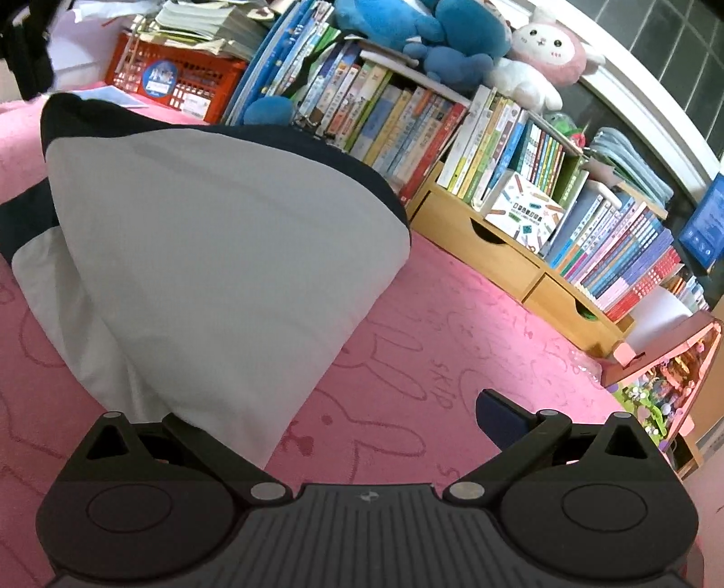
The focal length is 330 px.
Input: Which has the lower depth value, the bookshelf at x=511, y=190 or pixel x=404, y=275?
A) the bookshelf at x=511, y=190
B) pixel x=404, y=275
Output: B
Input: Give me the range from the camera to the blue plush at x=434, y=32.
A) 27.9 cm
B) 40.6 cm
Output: B
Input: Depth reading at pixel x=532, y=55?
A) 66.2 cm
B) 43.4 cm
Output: B
